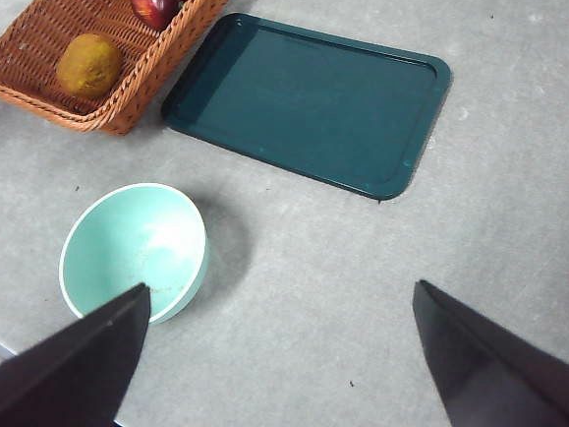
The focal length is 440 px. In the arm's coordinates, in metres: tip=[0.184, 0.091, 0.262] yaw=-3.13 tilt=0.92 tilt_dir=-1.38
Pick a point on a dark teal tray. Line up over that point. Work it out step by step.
Dark teal tray: at (338, 111)
Going straight down, the gripper lands at: (351, 391)
Gap right in the picture ≈ 0.006 m (as if seen from straight overhead; perspective puts the point's pixel left of the landing spot)
Gap up in the picture ≈ 0.248 m
Picture right, in the arm's axes = (cos(yaw), sin(yaw)) = (cos(-3.13), sin(-3.13)) = (-1.000, -0.012)
Picture up, in the arm's axes = (-sin(yaw), cos(yaw)) = (0.012, -1.000)
Move = gap right × picture right + gap up × picture up = 0.006 × (-1.000, -0.012) + 0.248 × (0.012, -1.000) = (-0.003, -0.248) m
Goal = tip + move = (0.184, 0.091) + (-0.003, -0.248) = (0.181, -0.157) m
Distance to move = √((-0.003)² + (-0.248)²) = 0.248 m
Lined up already (within 0.02 m)? 0.248 ≥ 0.02, so no
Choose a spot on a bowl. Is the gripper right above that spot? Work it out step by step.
Bowl: at (142, 234)
Going straight down, the gripper lands at: (351, 391)
Gap right in the picture ≈ -0.181 m
Gap up in the picture ≈ 0.132 m
Picture right, in the arm's axes = (cos(yaw), sin(yaw)) = (cos(-3.13), sin(-3.13)) = (-1.000, -0.012)
Picture up, in the arm's axes = (-sin(yaw), cos(yaw)) = (0.012, -1.000)
Move = gap right × picture right + gap up × picture up = -0.181 × (-1.000, -0.012) + 0.132 × (0.012, -1.000) = (0.183, -0.130) m
Goal = tip + move = (0.184, 0.091) + (0.183, -0.130) = (0.367, -0.039) m
Distance to move = √(0.183² + (-0.130)²) = 0.224 m
Lined up (within 0.02 m)? 0.224 ≥ 0.02, so no
